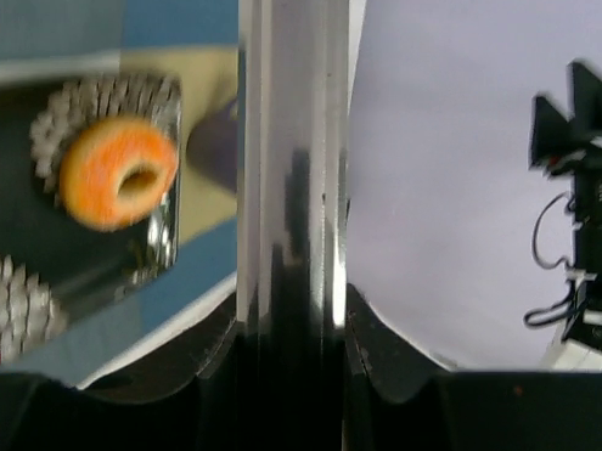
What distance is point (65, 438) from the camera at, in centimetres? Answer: 4.1 cm.
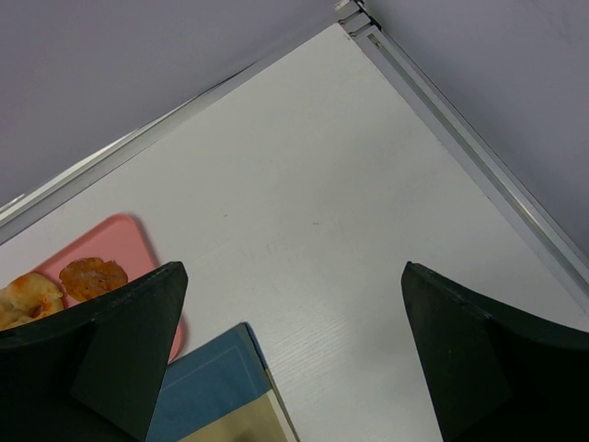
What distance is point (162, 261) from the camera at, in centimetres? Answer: 48.4 cm.
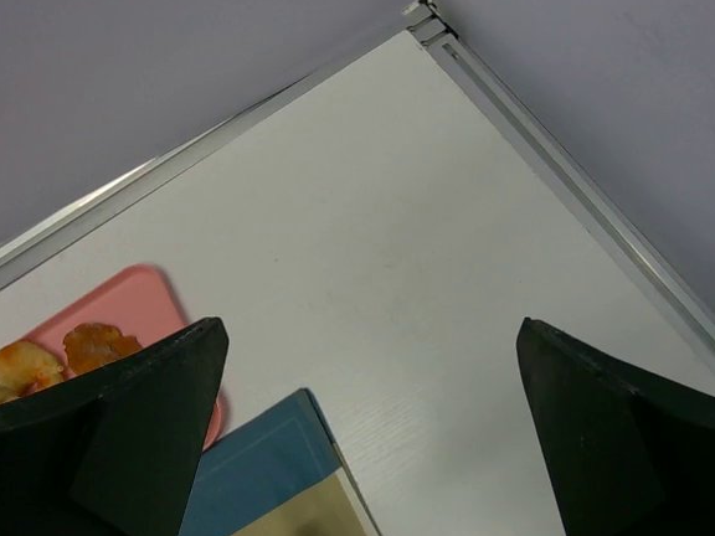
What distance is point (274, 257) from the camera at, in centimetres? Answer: 52.8 cm.
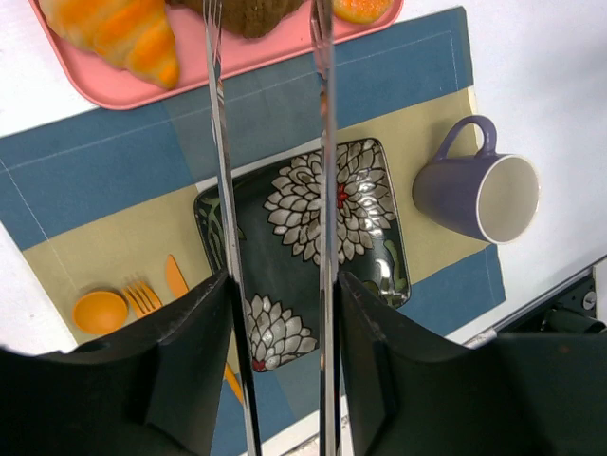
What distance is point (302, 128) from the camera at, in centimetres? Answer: 35.0 cm.
